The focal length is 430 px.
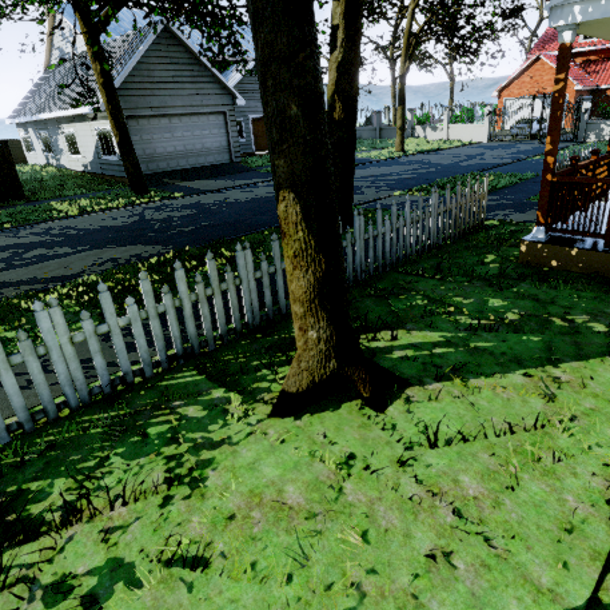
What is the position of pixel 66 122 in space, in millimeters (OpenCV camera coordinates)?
(-12294, -9513, 22817)

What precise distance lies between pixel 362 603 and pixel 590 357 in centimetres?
319

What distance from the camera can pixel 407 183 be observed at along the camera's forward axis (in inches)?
612

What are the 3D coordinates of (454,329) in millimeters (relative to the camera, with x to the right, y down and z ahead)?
(1708, 268, 4751)

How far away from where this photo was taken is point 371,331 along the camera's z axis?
16.1 feet

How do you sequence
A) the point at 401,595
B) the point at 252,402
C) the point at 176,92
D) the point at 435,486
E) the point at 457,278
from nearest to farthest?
1. the point at 401,595
2. the point at 435,486
3. the point at 252,402
4. the point at 457,278
5. the point at 176,92

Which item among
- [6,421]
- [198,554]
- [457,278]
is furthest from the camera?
[457,278]

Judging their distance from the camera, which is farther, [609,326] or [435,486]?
[609,326]

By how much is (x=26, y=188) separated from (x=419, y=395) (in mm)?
20982

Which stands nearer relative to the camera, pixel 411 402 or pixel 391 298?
pixel 411 402

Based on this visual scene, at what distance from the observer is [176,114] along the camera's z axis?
2005 centimetres

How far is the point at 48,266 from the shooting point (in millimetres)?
9170

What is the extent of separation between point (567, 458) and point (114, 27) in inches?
1268

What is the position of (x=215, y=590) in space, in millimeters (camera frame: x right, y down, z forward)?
(-471, 1531, 2365)

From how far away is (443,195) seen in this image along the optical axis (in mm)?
12507

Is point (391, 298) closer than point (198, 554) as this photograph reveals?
No

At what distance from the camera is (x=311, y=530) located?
2.54m

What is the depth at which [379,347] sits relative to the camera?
14.9 feet

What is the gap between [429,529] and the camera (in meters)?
2.53

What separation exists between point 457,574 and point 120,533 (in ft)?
6.65

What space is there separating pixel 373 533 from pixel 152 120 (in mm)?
20724

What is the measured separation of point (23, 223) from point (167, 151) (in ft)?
27.2

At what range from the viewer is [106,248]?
10.1 m
